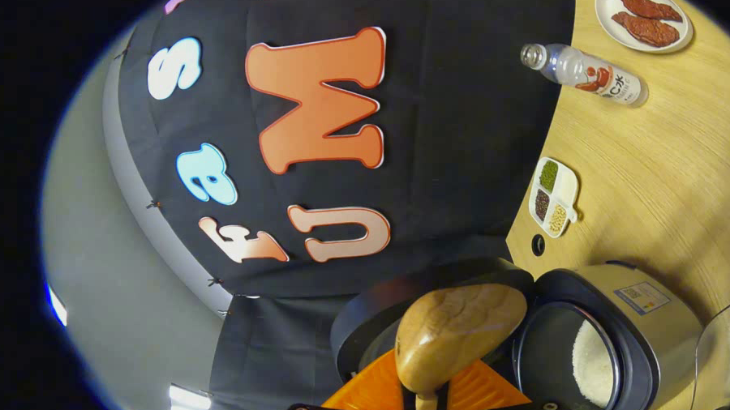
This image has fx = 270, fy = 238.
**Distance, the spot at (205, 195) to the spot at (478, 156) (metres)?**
0.838 m

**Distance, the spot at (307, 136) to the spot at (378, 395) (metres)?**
0.593 m

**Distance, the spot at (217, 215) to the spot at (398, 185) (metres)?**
0.640 m

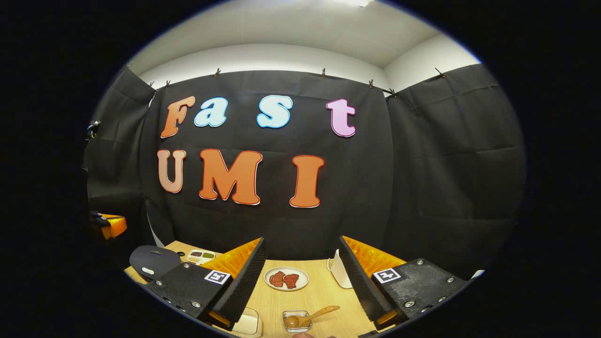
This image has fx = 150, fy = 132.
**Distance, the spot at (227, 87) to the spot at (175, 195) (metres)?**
0.851 m

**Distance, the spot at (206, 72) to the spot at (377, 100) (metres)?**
1.534 m

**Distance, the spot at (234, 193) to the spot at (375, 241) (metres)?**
0.926 m

